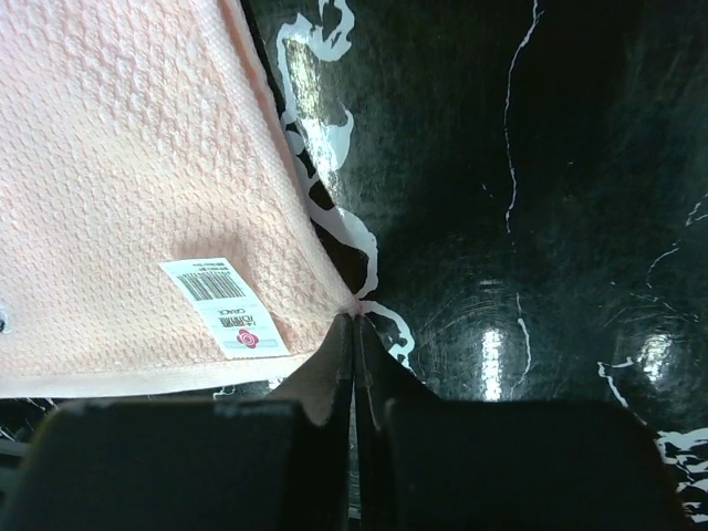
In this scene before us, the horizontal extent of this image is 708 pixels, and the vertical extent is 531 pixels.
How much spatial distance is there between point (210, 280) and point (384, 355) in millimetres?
80

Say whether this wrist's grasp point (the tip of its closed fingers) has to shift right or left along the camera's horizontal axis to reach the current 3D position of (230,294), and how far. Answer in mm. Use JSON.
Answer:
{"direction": "left", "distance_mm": 45}

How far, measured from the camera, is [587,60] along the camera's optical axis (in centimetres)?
10.0

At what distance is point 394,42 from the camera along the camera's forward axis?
108 mm

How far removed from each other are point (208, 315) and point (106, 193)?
2.21 inches

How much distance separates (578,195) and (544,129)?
21 mm

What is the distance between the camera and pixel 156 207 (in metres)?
0.14

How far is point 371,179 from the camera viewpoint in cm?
13.0

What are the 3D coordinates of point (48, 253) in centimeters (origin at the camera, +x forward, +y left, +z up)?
(17.0, 12.3, 0.6)

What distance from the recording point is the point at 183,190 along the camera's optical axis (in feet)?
0.46

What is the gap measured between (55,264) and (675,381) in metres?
0.23

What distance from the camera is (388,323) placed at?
0.16 metres

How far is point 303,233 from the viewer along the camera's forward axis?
138mm

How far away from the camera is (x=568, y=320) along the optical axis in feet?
0.46

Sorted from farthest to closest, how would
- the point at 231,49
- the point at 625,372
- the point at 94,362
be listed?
the point at 94,362 → the point at 625,372 → the point at 231,49

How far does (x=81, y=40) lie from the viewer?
0.397ft

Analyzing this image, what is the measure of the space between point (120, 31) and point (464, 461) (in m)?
0.14

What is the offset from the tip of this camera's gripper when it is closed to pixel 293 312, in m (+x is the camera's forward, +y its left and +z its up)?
(0.006, 0.021, 0.004)

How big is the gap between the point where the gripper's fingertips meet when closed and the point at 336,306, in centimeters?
0.9

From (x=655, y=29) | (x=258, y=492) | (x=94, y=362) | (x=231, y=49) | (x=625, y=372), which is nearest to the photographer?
(x=258, y=492)

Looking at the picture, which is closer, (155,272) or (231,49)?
(231,49)

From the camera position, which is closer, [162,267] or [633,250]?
[633,250]

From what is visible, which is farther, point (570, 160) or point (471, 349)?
point (471, 349)

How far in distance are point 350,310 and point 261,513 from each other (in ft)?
0.40

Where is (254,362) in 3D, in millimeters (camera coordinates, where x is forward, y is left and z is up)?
(174, 42, -37)

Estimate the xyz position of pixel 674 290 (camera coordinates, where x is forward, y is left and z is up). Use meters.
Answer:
(0.124, -0.092, -0.006)

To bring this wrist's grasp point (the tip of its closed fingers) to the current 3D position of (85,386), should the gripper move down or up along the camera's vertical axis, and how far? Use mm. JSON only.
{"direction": "down", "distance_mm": 37}
